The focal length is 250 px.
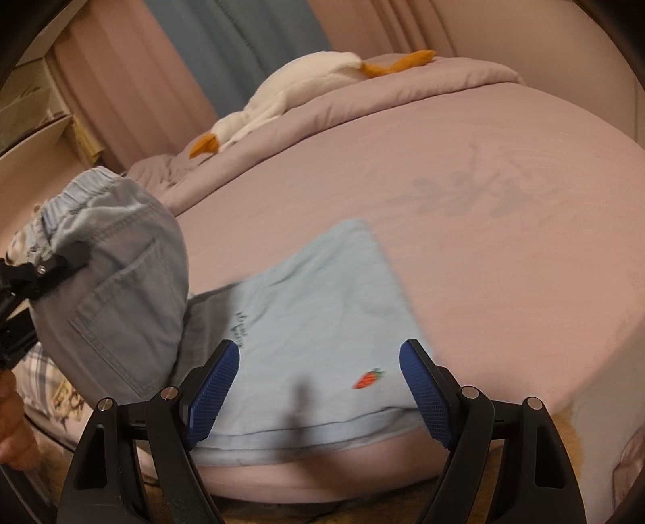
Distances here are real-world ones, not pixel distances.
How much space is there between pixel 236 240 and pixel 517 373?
0.38 metres

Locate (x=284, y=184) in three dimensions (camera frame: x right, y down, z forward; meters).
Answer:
(-0.069, -0.169, 0.430)

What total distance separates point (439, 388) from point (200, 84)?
159.1cm

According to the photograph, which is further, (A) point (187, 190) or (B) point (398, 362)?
(A) point (187, 190)

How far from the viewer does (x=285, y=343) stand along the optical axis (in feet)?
0.65

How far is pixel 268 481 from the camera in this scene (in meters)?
0.13

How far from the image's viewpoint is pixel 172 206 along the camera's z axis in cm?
63.3

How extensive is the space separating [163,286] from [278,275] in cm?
10.8

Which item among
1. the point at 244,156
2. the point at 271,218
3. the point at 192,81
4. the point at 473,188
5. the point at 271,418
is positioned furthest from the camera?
the point at 192,81

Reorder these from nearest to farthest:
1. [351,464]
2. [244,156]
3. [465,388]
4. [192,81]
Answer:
[465,388], [351,464], [244,156], [192,81]

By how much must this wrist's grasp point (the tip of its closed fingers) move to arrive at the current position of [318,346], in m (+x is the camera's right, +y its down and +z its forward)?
(-0.004, 0.016, 0.056)

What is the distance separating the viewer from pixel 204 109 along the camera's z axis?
1079 mm

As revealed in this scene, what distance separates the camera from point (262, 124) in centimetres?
62.8

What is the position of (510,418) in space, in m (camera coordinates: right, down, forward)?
(0.063, 0.047, 0.055)

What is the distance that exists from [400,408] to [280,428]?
0.277 feet

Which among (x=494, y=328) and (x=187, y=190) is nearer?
(x=494, y=328)

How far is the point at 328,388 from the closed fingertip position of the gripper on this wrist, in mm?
50

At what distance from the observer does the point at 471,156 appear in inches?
10.05

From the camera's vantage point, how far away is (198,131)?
1.16m

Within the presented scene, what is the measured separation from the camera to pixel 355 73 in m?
0.59

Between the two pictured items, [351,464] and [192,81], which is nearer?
[351,464]

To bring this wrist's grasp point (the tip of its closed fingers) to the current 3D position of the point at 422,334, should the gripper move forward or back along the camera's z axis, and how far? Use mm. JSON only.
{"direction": "forward", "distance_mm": 28}

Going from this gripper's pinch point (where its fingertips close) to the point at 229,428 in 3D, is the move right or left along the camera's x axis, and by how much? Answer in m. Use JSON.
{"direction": "left", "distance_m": 0.076}

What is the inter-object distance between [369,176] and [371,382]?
270mm

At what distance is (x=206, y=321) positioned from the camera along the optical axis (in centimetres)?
24.1

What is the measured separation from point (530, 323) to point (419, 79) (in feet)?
2.15

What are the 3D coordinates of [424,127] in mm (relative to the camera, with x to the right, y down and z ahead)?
(185, -269, 363)
